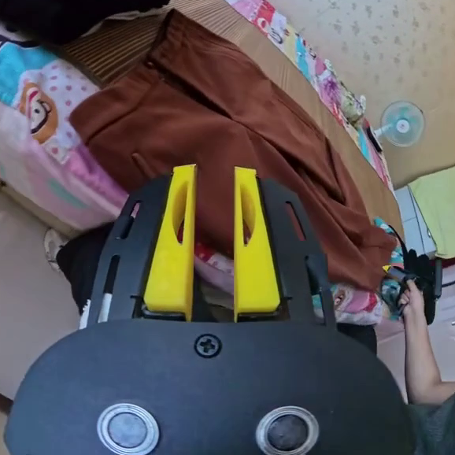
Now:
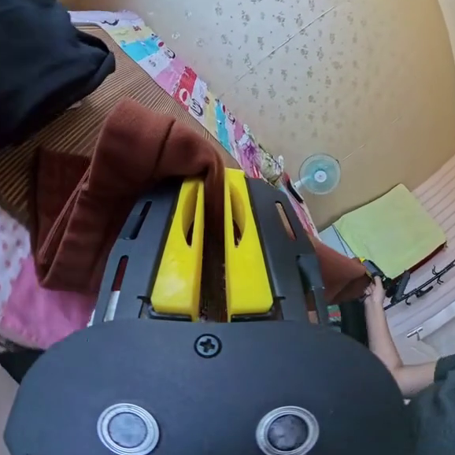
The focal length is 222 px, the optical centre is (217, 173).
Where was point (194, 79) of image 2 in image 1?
[273, 12]
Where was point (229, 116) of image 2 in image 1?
[309, 52]
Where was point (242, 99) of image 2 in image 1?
[323, 35]
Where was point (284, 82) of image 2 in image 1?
[369, 19]
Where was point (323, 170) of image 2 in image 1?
[406, 119]
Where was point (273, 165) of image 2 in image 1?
[354, 104]
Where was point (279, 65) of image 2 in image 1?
[362, 1]
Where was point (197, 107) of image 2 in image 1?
[277, 36]
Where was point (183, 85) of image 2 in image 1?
[262, 15]
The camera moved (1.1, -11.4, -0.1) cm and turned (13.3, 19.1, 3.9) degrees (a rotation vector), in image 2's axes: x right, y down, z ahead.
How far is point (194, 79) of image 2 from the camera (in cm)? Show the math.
In image 1: (273, 12)
Lens distortion: too large to triangulate
Depth by eye ≈ 160.0 cm
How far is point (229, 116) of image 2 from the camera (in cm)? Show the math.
In image 1: (309, 52)
Lens distortion: too large to triangulate
Depth by eye ≈ 179.8 cm
